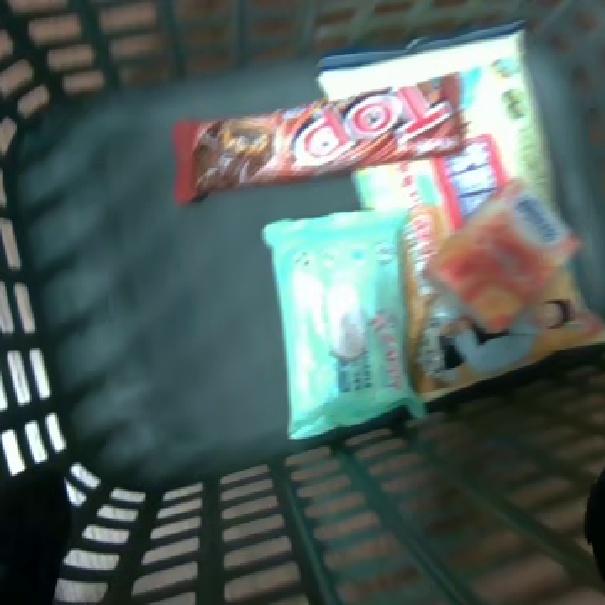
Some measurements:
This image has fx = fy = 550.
Operator: To end up at the basket at <31, 328>, should the snack bag at <338, 261> be nudged left or right? Return JSON.
Robot: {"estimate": "left"}
Operator: Need to move the gripper toward the red-brown bar — which way sideways should it go? Return JSON.
Robot: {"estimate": "right"}
Operator: In the image, should the snack bag at <338, 261> move up or down to reach the red-brown bar? Return JSON.
Robot: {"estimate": "up"}
Operator: Is the gripper's fingertip position past the basket at <31, 328> after moving 9.6 cm forward? Return JSON.
Robot: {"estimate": false}
Operator: which way does the basket at <31, 328> move in the image to get to the red-brown bar, up or down? Return JSON.
Robot: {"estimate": "up"}
